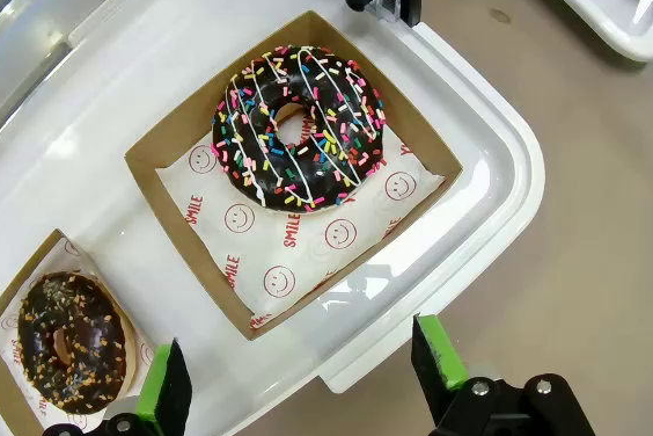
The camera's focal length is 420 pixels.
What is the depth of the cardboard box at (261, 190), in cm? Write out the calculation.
True size ≈ 14.8 cm
Opposite edges: (180, 253), (395, 88)
Apparent size = sqrt((395 - 180)^2 + (253 - 88)^2) = 271 px
Distance from the camera = focal length * true size / apparent size = 420 * 14.8 / 271 = 22.9 cm
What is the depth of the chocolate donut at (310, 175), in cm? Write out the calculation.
True size ≈ 9.0 cm
Opposite edges: (230, 180), (367, 80)
Apparent size = sqrt((367 - 230)^2 + (180 - 80)^2) = 170 px
Distance from the camera = focal length * true size / apparent size = 420 * 9.0 / 170 = 22.2 cm
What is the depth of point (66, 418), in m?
0.248
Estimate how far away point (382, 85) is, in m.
0.222
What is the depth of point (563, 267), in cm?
22.1
